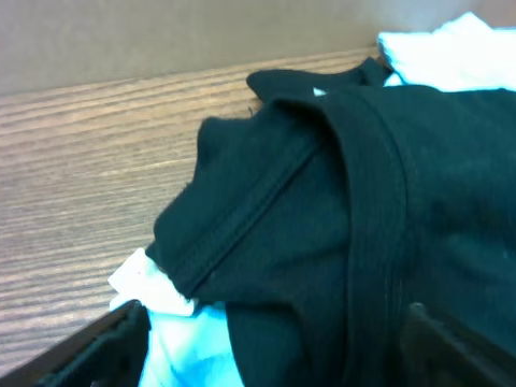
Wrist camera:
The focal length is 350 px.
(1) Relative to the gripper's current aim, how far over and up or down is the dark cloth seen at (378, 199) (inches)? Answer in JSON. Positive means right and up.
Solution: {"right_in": 1.3, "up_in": 0.9}
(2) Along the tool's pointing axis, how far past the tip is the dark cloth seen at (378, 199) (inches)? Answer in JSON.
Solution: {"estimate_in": 1.2}
